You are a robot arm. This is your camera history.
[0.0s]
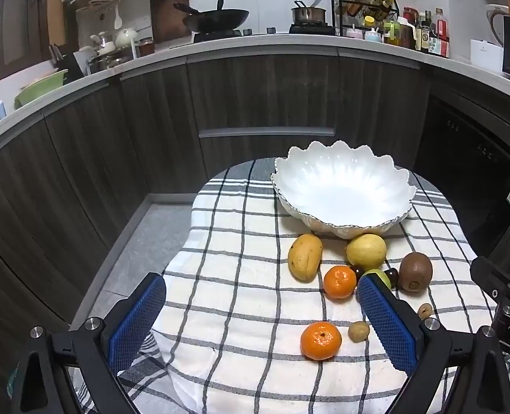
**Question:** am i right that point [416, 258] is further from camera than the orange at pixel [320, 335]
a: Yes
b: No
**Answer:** a

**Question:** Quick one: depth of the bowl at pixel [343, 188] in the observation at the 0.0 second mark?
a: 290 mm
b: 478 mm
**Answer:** b

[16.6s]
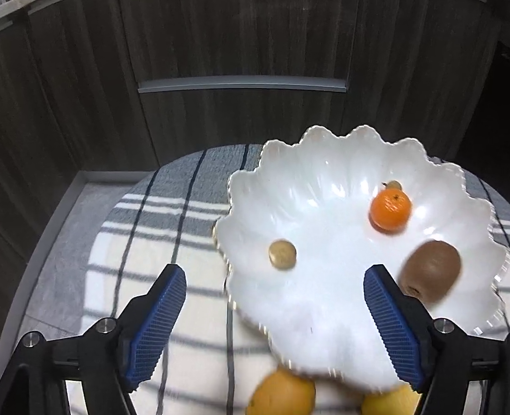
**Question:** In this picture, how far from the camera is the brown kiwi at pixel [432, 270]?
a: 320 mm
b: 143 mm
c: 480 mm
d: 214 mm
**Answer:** d

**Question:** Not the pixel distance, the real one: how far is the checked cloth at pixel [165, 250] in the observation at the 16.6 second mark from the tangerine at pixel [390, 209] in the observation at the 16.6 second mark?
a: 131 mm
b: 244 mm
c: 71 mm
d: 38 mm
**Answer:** b

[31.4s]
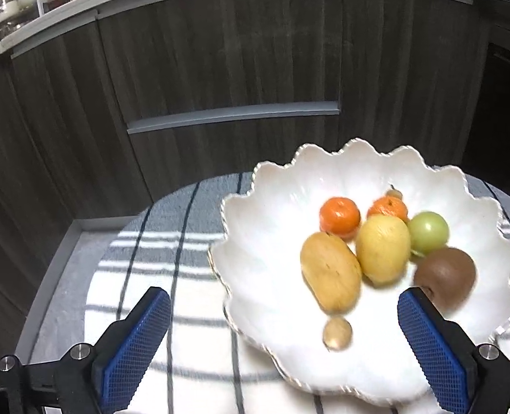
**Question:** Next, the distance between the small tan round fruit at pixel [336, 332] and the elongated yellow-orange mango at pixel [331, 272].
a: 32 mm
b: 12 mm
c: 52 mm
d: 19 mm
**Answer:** c

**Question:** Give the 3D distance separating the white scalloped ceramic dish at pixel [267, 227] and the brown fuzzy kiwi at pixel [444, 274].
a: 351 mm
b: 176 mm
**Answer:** b

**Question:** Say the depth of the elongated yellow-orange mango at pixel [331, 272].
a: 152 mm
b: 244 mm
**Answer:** b

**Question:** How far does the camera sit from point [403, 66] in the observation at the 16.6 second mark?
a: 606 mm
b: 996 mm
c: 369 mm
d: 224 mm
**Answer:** a

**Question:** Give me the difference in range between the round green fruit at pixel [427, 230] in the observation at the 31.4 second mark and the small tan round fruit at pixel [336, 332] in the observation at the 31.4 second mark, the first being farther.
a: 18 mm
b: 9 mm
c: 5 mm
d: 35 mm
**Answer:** d

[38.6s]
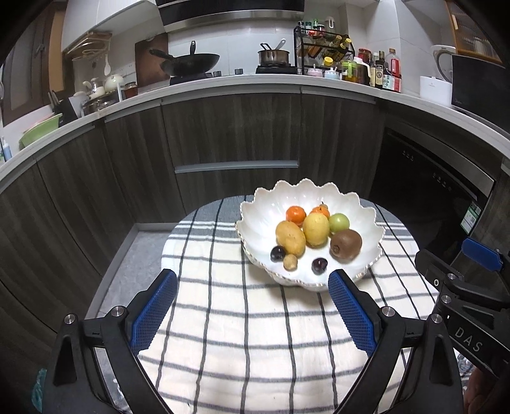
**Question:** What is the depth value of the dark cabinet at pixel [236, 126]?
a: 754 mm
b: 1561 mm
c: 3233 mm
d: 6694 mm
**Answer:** a

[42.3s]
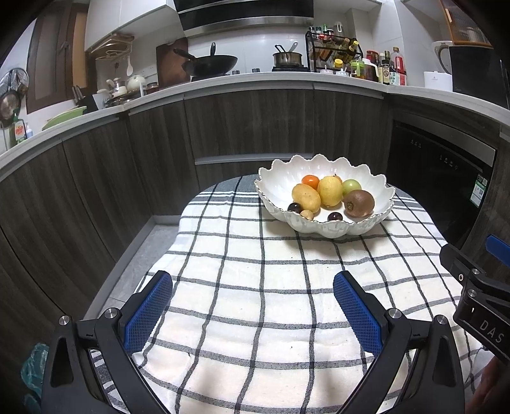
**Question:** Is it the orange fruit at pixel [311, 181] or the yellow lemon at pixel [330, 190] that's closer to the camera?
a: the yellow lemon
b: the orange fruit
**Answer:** a

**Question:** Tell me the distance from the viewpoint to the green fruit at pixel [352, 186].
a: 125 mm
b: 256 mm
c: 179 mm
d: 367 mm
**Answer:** d

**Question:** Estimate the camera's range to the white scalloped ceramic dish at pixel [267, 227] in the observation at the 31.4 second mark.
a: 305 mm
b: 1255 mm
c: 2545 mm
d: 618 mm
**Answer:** a

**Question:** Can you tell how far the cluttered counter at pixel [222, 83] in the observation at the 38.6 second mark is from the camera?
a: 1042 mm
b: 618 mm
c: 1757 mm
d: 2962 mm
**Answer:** b

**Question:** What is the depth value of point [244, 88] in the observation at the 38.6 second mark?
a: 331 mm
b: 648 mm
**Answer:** b

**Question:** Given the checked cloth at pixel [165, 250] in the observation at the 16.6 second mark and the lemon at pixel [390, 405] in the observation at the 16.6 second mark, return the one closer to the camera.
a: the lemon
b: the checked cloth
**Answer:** a

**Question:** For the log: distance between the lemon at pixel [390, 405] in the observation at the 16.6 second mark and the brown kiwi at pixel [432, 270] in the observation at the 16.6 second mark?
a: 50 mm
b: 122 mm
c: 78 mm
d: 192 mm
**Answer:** b

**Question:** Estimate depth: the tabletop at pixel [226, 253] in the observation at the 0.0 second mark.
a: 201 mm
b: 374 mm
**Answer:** b

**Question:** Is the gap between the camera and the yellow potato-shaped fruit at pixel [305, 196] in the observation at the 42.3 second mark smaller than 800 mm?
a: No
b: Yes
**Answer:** b

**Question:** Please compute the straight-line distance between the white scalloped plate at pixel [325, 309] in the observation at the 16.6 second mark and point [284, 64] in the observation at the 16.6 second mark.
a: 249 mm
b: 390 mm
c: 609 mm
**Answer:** c

